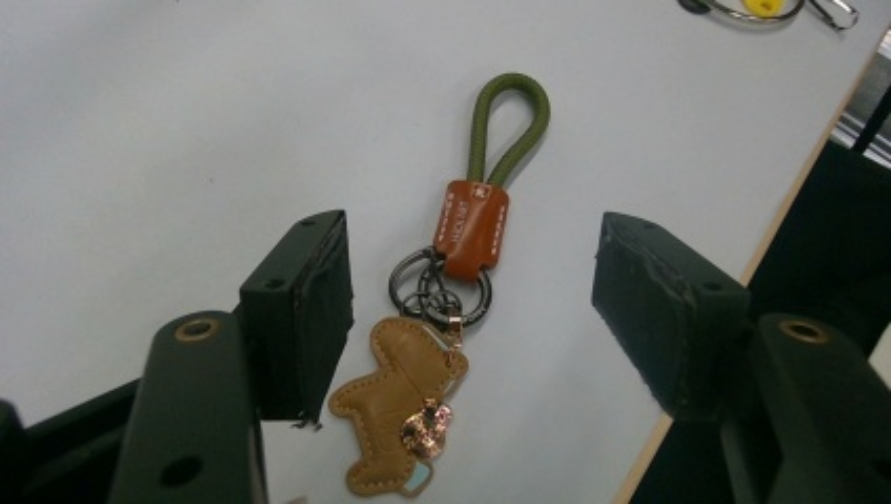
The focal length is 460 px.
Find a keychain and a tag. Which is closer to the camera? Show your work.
Keychain: pixel (391, 404), depth ≈ 15.2 cm
Tag: pixel (469, 236), depth ≈ 17.3 cm
Compare the depths: 15.2 < 17.3
Closer to the camera: keychain
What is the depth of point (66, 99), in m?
0.183
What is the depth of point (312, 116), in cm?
19.5
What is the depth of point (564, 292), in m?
0.182
